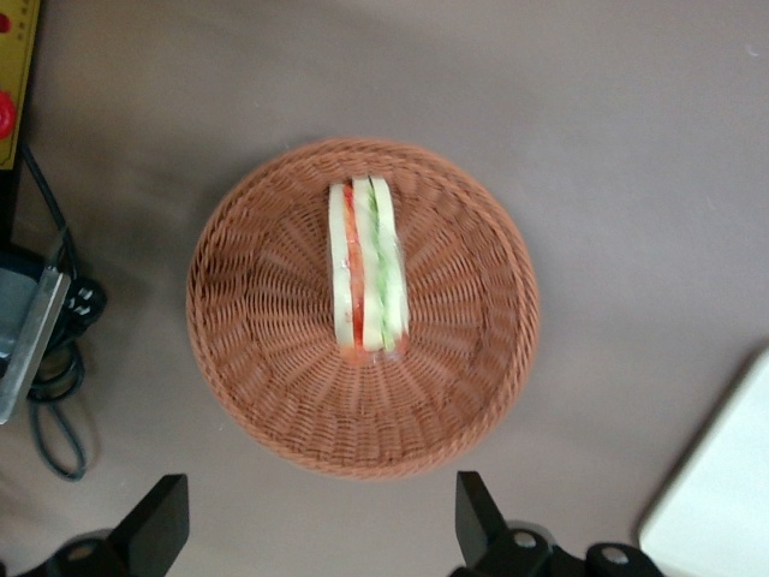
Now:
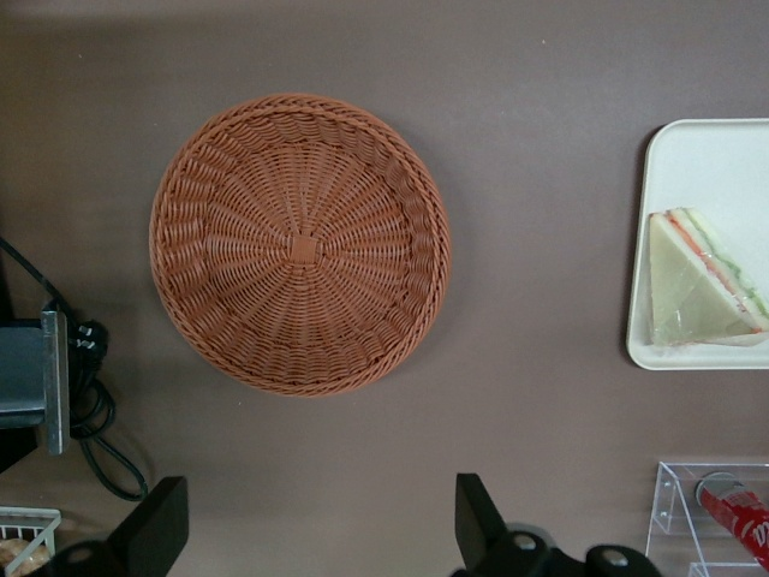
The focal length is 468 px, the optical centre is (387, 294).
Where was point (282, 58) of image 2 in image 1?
[431, 98]
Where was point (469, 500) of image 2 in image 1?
on the gripper
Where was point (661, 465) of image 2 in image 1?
out of view
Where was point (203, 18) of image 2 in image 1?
[363, 15]
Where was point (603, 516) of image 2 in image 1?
out of view
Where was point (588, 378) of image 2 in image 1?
[587, 547]
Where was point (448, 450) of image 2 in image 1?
[415, 557]
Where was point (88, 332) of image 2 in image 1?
[87, 295]
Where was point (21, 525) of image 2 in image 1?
out of view
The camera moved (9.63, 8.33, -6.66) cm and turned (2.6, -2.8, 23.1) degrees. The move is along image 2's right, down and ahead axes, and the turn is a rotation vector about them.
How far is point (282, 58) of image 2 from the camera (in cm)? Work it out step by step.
In image 1: (431, 98)
Lens distortion: small
Without the rotation = (431, 98) rotated by (-2.6, 2.8, -23.1) degrees = (377, 116)
Disparity in x = 377 − 282 = 95 px
Pixels from centre = 377 − 387 = -10 px
Depth = (focal length × move right − pixels from centre × move ahead) ÷ disparity = (468 × 9.63 − (-10) × (-6.66)) ÷ 95 = (4506.84 − 66.6) ÷ 95 = 4440.24 ÷ 95 = 46.7 cm
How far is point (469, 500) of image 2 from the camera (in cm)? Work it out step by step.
In image 1: it moves with the camera, so can't triangulate
Estimated depth ≈ 12.7 cm
